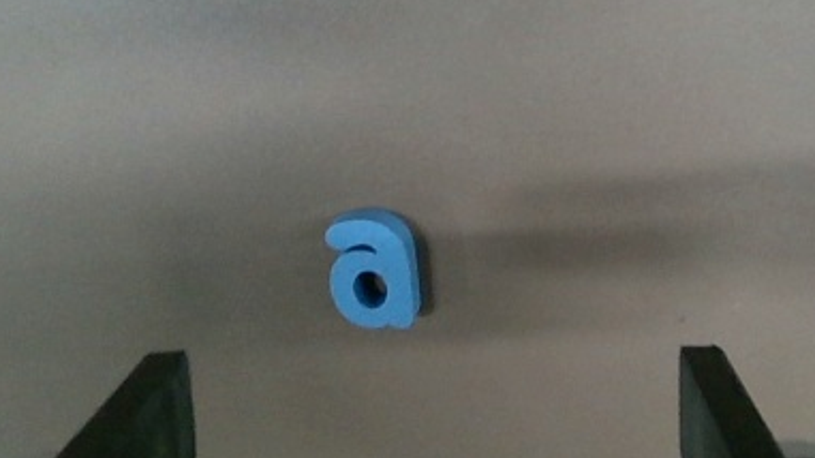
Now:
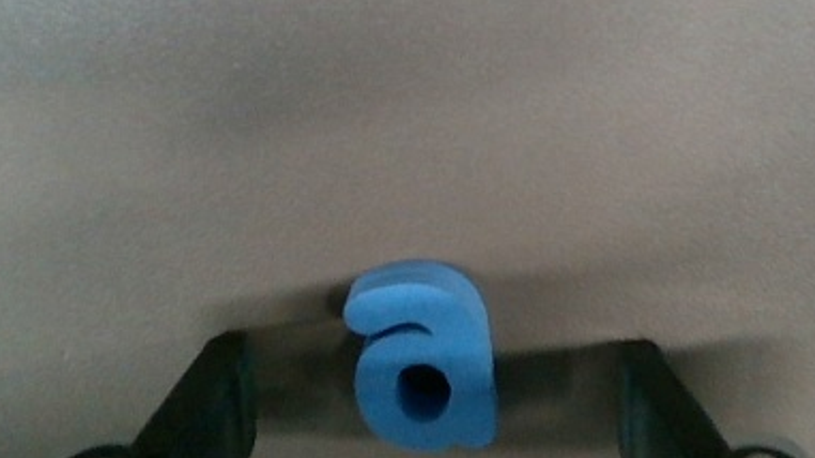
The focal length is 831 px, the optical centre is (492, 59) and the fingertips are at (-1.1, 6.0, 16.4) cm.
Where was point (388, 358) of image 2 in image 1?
[349, 265]
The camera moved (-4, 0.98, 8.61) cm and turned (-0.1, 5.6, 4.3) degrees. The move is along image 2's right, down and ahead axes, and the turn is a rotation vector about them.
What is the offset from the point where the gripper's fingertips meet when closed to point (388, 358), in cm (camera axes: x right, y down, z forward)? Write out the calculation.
Same point in image 1: (349, 265)
Lens distortion: small
Without the rotation = (349, 265) rotated by (0.1, -5.6, -4.3) degrees = (280, 281)
Disparity in x = 280 − 388 = -108 px
Pixels from centre = 280 − 492 = -212 px
Depth = (focal length × move right − pixels from centre × move ahead) ÷ disparity = (831 × (-4) − (-212) × 8.61) ÷ (-108) = (-3324 − (-1825.32)) ÷ (-108) = -1498.68 ÷ (-108) = 13.9 cm
Right of the camera = (x − centre x) × depth ÷ focal length = (388 − 492) × 13.9 ÷ 831 = -1.7 cm
Down from the camera = (y − centre y) × depth ÷ focal length = (358 − 59) × 13.9 ÷ 831 = 5.0 cm
Offset = (right, down, depth) − fingertips = (-1.7, 5.0, 13.9) − (-1.1, 6.0, 16.4) = (-0.6, -1.0, -2.5) cm
Between the fingers? maybe
